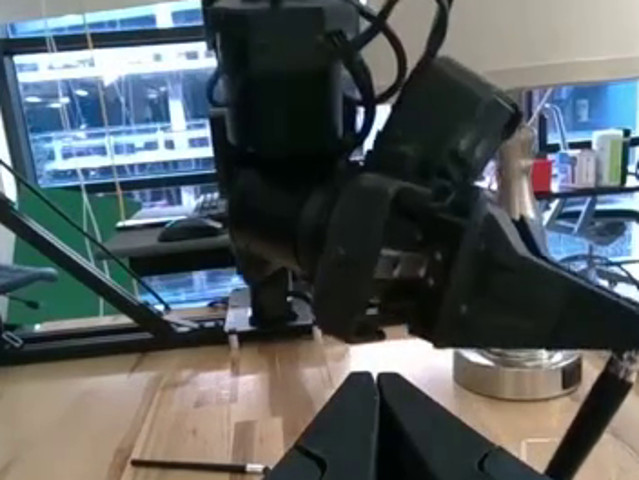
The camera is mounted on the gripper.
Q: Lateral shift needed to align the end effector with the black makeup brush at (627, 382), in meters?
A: Right: 0.10 m
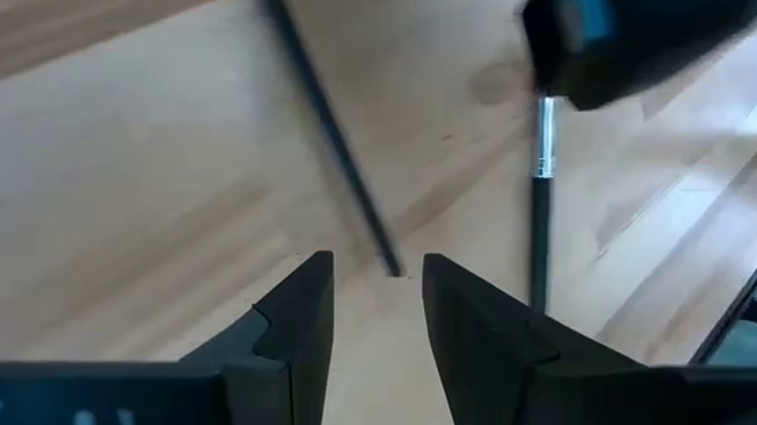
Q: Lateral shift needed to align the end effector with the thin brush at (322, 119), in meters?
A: Left: 0.02 m
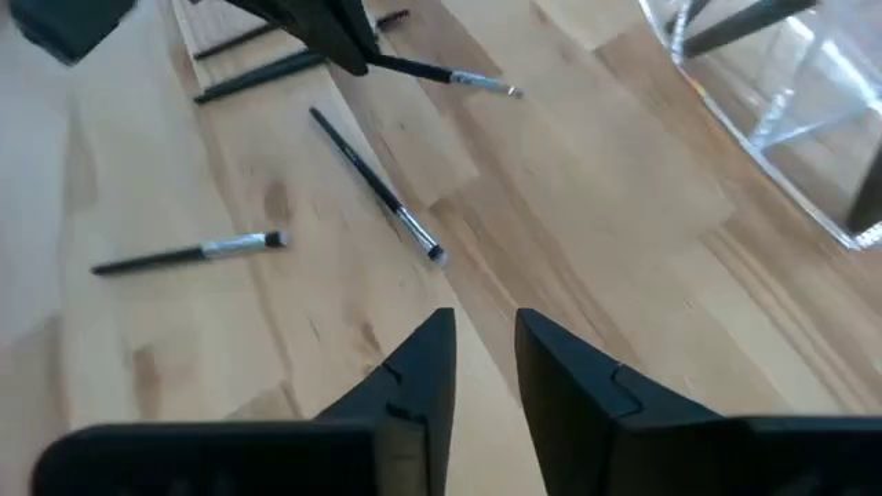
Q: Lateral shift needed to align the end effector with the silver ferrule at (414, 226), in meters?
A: Left: 0.03 m
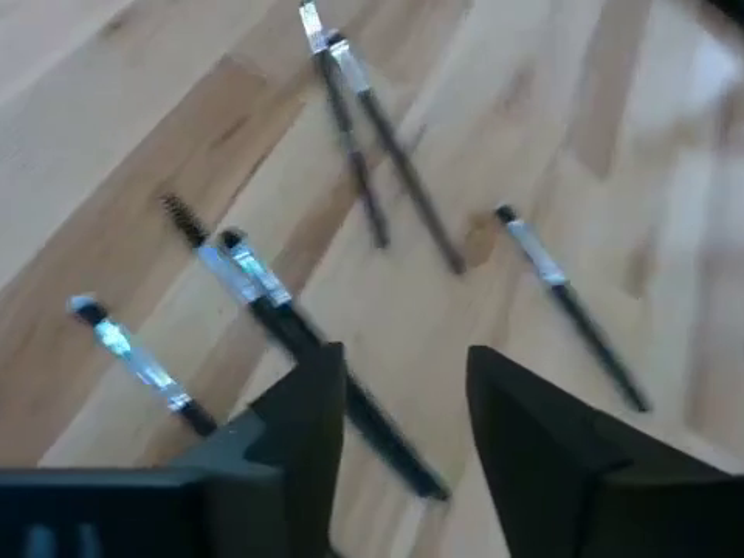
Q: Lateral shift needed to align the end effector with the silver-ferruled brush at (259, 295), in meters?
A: Left: 0.05 m
